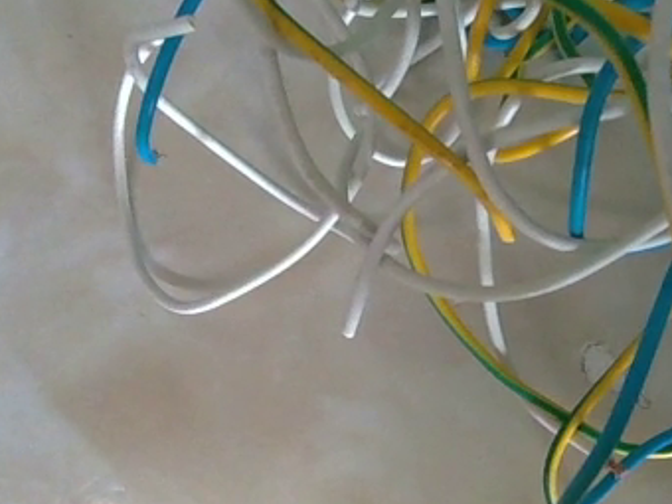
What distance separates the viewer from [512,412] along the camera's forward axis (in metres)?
0.12

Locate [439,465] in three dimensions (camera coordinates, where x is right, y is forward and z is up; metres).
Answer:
(0.016, 0.121, -0.033)

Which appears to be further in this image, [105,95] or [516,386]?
[105,95]

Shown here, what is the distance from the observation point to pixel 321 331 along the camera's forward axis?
128 millimetres

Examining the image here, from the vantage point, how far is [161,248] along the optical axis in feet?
0.45

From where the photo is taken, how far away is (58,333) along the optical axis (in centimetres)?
14.1

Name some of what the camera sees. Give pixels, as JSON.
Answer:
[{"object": "cables", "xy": [599, 76]}]

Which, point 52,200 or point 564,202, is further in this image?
point 52,200

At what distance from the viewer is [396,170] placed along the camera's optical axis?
0.412ft

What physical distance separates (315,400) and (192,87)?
0.06 meters

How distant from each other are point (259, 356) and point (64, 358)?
0.04 metres

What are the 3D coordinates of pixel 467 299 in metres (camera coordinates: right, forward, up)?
(0.020, 0.114, -0.007)

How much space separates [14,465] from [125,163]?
0.06 metres

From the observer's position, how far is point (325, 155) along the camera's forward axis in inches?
5.08

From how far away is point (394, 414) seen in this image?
0.12m

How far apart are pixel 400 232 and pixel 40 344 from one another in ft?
0.22

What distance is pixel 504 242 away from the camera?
0.12 meters
